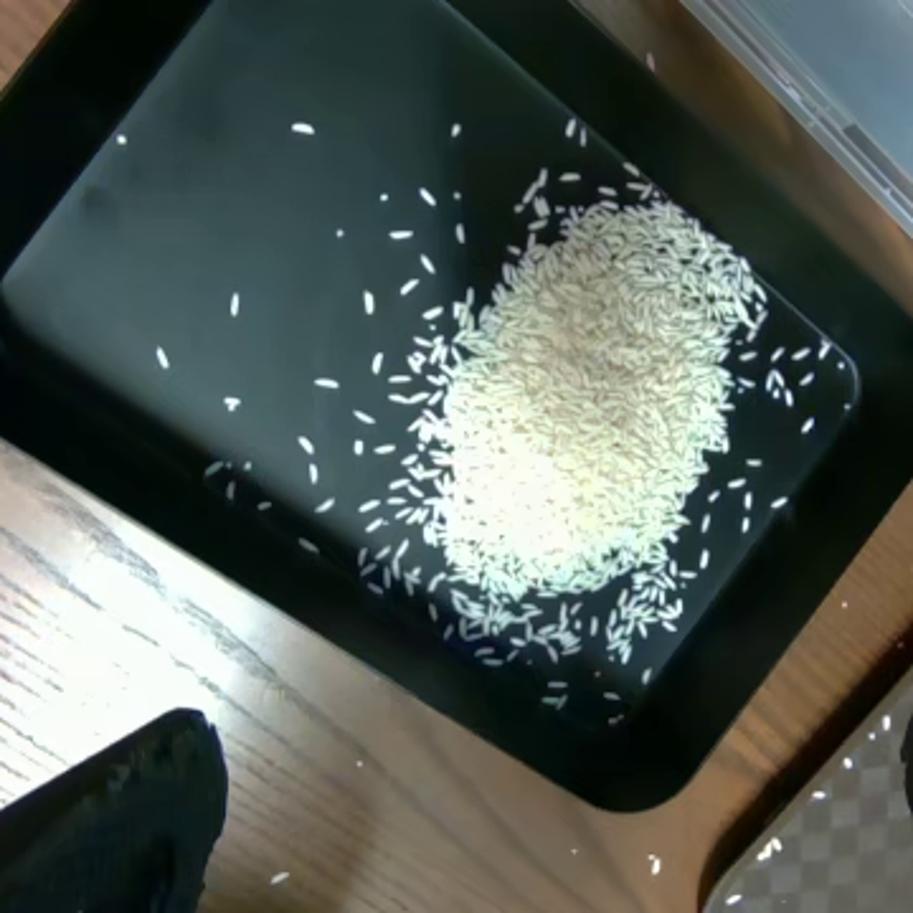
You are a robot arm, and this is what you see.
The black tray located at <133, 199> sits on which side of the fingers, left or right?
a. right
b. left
b.
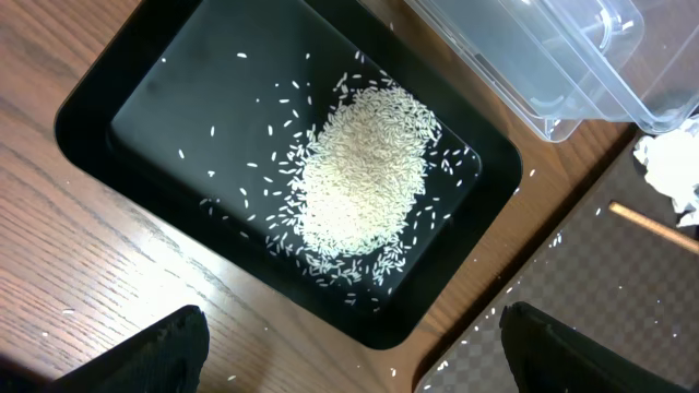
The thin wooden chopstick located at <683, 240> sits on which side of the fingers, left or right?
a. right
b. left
a.
